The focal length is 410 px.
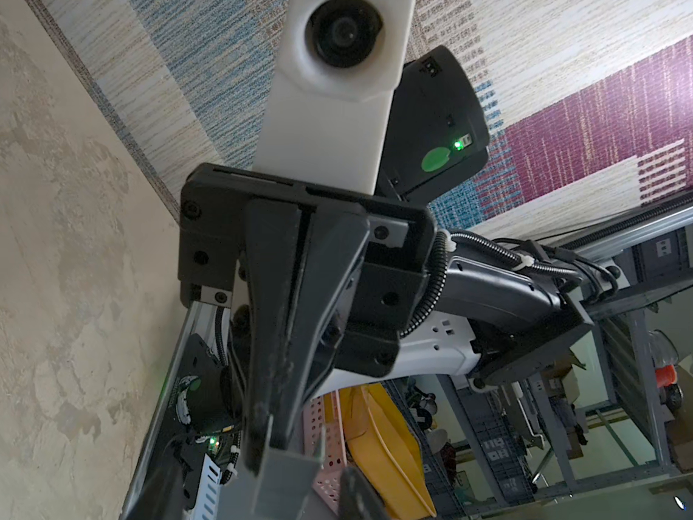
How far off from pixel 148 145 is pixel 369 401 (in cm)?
62.9

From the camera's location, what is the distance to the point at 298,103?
140 millimetres

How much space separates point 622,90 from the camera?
66.0 centimetres

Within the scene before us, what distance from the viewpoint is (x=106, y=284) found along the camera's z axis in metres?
0.406

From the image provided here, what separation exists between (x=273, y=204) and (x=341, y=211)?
24mm

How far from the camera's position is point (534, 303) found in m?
0.420

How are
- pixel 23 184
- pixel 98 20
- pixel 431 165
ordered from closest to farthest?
pixel 431 165 < pixel 23 184 < pixel 98 20

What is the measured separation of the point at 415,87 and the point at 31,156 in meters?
0.390

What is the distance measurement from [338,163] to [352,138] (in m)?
0.012

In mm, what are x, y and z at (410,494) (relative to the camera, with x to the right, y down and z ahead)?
(104, 394, 784)

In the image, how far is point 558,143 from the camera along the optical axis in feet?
2.259

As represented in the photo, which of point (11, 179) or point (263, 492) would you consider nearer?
point (263, 492)

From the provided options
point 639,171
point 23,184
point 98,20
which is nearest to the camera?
point 23,184

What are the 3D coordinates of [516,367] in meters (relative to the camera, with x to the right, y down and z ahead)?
(0.158, 0.097, 0.448)

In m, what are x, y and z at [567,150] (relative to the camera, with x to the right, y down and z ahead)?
(0.316, -0.154, 0.696)

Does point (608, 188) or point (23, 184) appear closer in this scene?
point (23, 184)

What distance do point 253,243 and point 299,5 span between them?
66mm

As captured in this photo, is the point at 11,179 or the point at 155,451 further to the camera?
the point at 155,451

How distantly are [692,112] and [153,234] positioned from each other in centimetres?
77.7

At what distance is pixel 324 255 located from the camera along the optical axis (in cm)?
13.4

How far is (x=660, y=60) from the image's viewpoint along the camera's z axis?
2.118 ft

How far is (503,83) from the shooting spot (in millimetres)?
626

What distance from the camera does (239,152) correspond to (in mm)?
631
